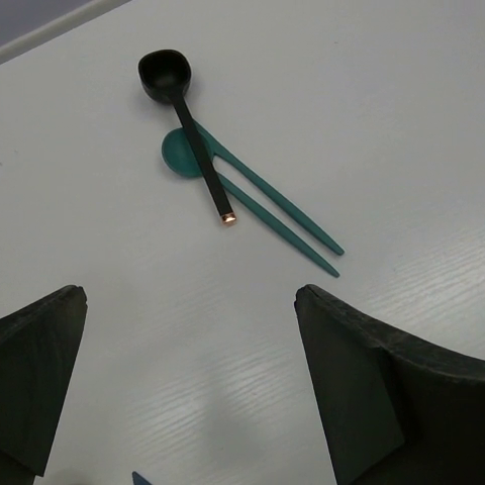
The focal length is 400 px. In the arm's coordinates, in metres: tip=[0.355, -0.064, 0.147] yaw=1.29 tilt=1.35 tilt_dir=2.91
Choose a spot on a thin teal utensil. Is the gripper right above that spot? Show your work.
Thin teal utensil: at (291, 207)
Going straight down, the gripper lands at: (236, 356)
Error right in the picture ~ 0.047 m
Error up in the picture ~ 0.106 m
Picture right, in the arm's axes = (cos(yaw), sin(yaw)) = (cos(1.29), sin(1.29)) = (0.277, 0.961)
Picture up, in the arm's axes = (-sin(yaw), cos(yaw)) = (-0.961, 0.277)
Move = error right * picture right + error up * picture up = 0.047 * (0.277, 0.961) + 0.106 * (-0.961, 0.277) = (-0.089, 0.075) m
Goal = tip + move = (0.355, -0.064) + (-0.089, 0.075) = (0.266, 0.011) m
Length of the move = sqrt((-0.089)**2 + 0.075**2) = 0.116 m
Lined up (within 0.02 m)? 0.116 >= 0.02, so no
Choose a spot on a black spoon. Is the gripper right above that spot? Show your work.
Black spoon: at (181, 111)
Going straight down, the gripper lands at: (236, 356)
Error right in the picture ~ -0.035 m
Error up in the picture ~ 0.201 m
Picture right, in the arm's axes = (cos(yaw), sin(yaw)) = (cos(1.29), sin(1.29)) = (0.277, 0.961)
Picture up, in the arm's axes = (-sin(yaw), cos(yaw)) = (-0.961, 0.277)
Move = error right * picture right + error up * picture up = -0.035 * (0.277, 0.961) + 0.201 * (-0.961, 0.277) = (-0.203, 0.022) m
Goal = tip + move = (0.355, -0.064) + (-0.203, 0.022) = (0.152, -0.042) m
Length of the move = sqrt((-0.203)**2 + 0.022**2) = 0.204 m
Lined up (within 0.02 m)? 0.204 >= 0.02, so no
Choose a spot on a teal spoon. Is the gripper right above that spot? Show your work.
Teal spoon: at (178, 154)
Going straight down, the gripper lands at: (236, 356)
Error right in the picture ~ -0.039 m
Error up in the picture ~ 0.163 m
Picture right, in the arm's axes = (cos(yaw), sin(yaw)) = (cos(1.29), sin(1.29)) = (0.277, 0.961)
Picture up, in the arm's axes = (-sin(yaw), cos(yaw)) = (-0.961, 0.277)
Move = error right * picture right + error up * picture up = -0.039 * (0.277, 0.961) + 0.163 * (-0.961, 0.277) = (-0.167, 0.008) m
Goal = tip + move = (0.355, -0.064) + (-0.167, 0.008) = (0.188, -0.056) m
Length of the move = sqrt((-0.167)**2 + 0.008**2) = 0.167 m
Lined up (within 0.02 m)? 0.167 >= 0.02, so no
